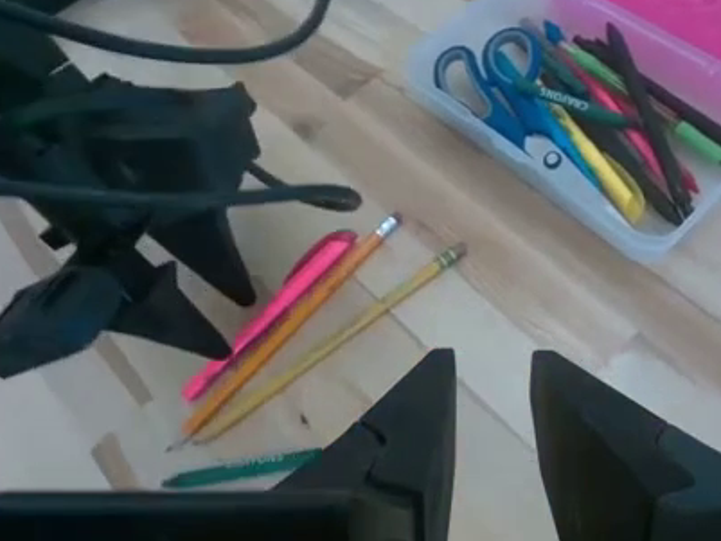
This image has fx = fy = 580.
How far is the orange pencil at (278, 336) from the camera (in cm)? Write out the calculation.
Real span ≈ 19.2 cm
Edges: (168, 450), (396, 216)
Span in pixels = sqrt((396 - 168)^2 + (450 - 216)^2) = 327 px
Depth = focal length * real span / span in pixels = 580 * 19.2 / 327 = 34.1 cm
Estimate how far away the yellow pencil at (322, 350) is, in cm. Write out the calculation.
Real span ≈ 19.3 cm
Edges: (195, 443), (465, 246)
Span in pixels = sqrt((465 - 195)^2 + (443 - 246)^2) = 334 px
Depth = focal length * real span / span in pixels = 580 * 19.3 / 334 = 33.5 cm
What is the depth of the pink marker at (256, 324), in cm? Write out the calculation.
Real span ≈ 13.7 cm
Edges: (186, 398), (346, 231)
Span in pixels = sqrt((346 - 186)^2 + (398 - 231)^2) = 231 px
Depth = focal length * real span / span in pixels = 580 * 13.7 / 231 = 34.4 cm
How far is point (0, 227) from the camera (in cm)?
41.4
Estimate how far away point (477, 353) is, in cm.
33.0
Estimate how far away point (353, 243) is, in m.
0.371
